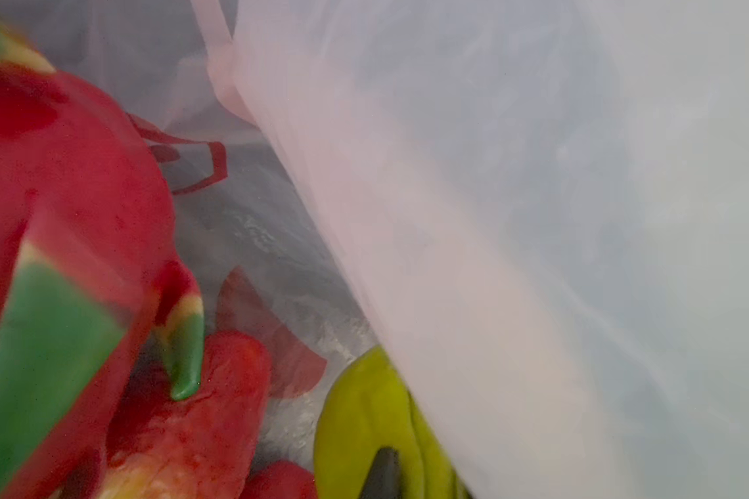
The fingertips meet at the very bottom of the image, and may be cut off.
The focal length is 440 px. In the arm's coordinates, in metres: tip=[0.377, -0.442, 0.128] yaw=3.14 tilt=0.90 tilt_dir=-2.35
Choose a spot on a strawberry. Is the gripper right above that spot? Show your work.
Strawberry: at (179, 445)
Spot straight below the gripper: (272, 411)
Gap right in the image ≈ -0.031 m
Gap up in the image ≈ -0.001 m
Image right, in the arm's axes = (cos(yaw), sin(yaw)) = (cos(3.14), sin(3.14)) = (-1.000, 0.002)
Image up, in the arm's axes = (-sin(yaw), cos(yaw)) = (-0.002, -1.000)
Move = gap right × image right + gap up × image up = -0.031 × (-1.000, 0.002) + (-0.001) × (-0.002, -1.000) = (0.031, 0.001) m
Goal = tip + move = (0.377, -0.442) + (0.031, 0.001) = (0.408, -0.441) m
Distance to move = √(0.031² + 0.001²) = 0.031 m
Lined up (within 0.02 m)? 0.031 ≥ 0.02, so no
